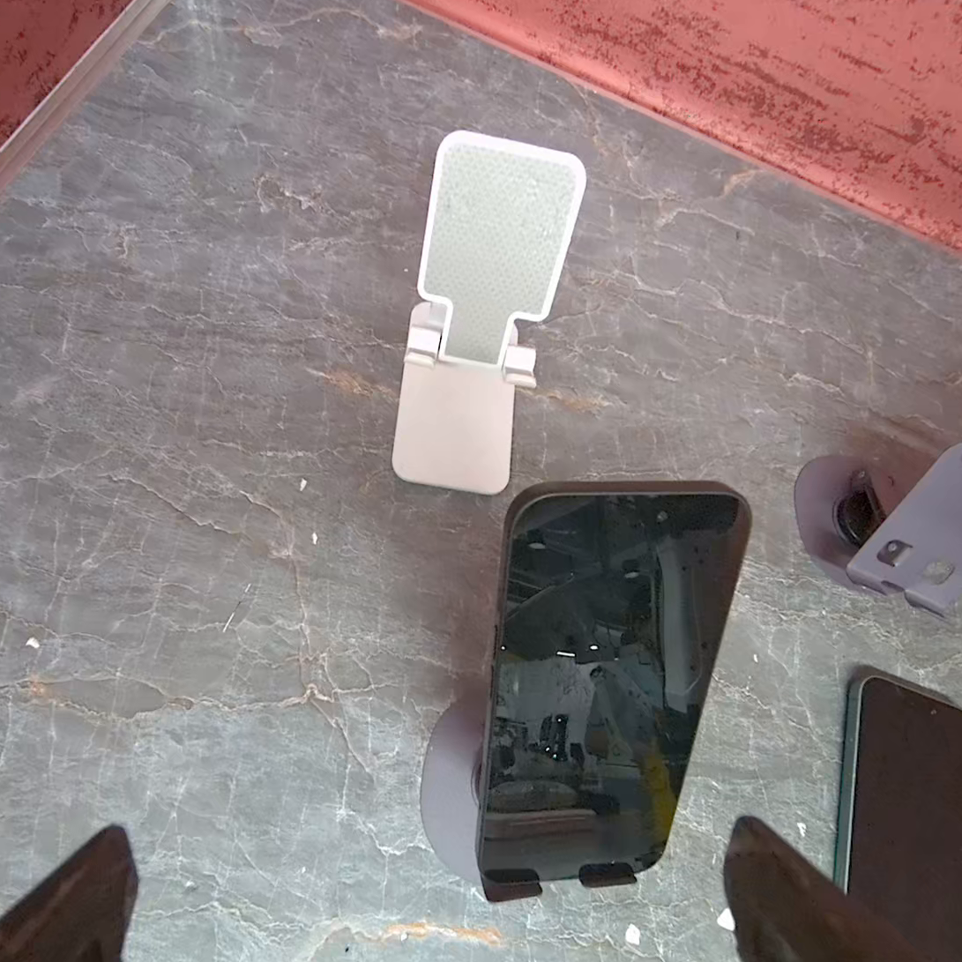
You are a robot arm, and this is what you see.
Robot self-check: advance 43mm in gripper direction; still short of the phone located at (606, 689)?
Yes.

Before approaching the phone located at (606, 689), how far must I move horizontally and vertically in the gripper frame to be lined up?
You'd move 5.5cm right and 4.2cm down.

